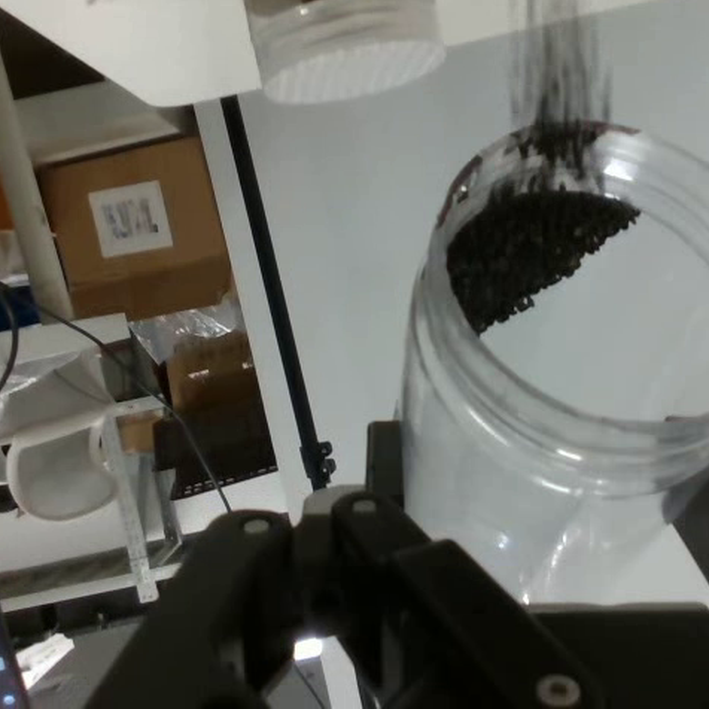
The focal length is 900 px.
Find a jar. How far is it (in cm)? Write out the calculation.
Position in the image: (325, 46)
Endpoints: (255, 49), (444, 49)
Apparent size = 444 − 255 = 189 px
True size ≈ 6.3 cm
Depth = focal length × true size ÷ apparent size = 900 × 6.3 ÷ 189 = 30.0 cm
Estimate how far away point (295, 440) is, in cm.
110.4
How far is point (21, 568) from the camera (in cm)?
358.6
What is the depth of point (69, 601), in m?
3.740
